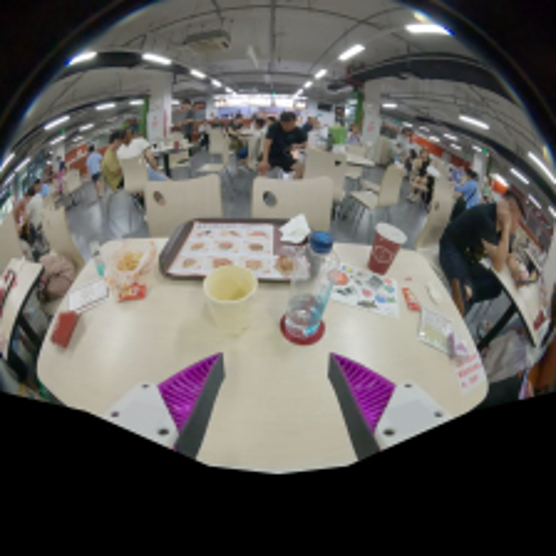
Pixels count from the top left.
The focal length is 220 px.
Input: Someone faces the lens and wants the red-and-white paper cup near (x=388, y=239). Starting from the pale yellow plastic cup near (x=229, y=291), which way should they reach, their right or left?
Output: left
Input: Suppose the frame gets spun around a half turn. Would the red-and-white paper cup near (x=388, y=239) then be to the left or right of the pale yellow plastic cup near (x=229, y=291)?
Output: left
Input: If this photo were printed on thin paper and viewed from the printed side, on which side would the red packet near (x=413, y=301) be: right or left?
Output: right
